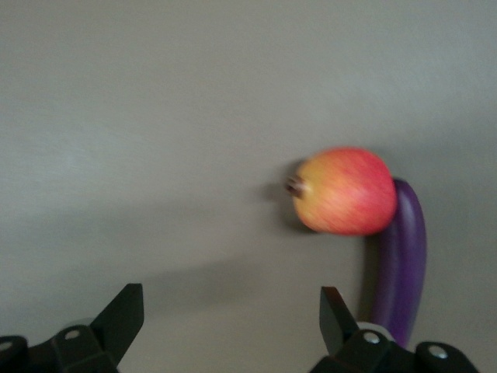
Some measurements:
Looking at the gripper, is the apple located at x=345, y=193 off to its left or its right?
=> right
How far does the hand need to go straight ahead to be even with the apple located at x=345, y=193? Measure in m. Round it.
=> approximately 0.06 m
